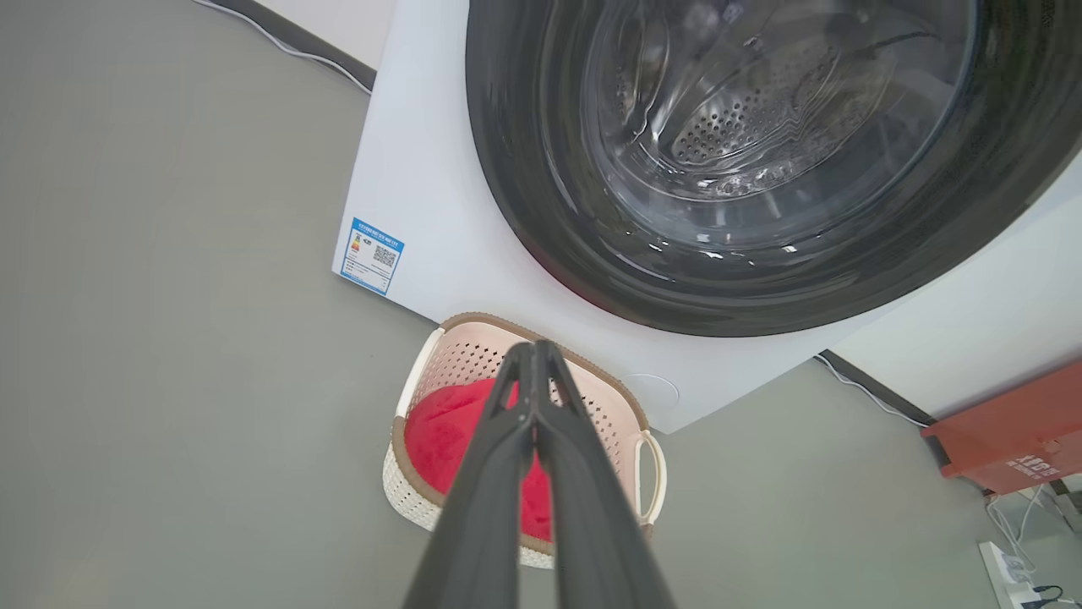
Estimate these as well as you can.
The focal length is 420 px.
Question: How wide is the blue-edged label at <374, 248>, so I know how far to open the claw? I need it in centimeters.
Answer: Approx. 7.5 cm.

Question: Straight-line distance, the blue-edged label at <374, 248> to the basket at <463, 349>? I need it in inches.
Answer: Approx. 7.5 in.

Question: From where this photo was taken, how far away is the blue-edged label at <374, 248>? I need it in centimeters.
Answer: Approx. 58.4 cm.

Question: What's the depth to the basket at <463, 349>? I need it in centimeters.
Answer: Approx. 57.5 cm.

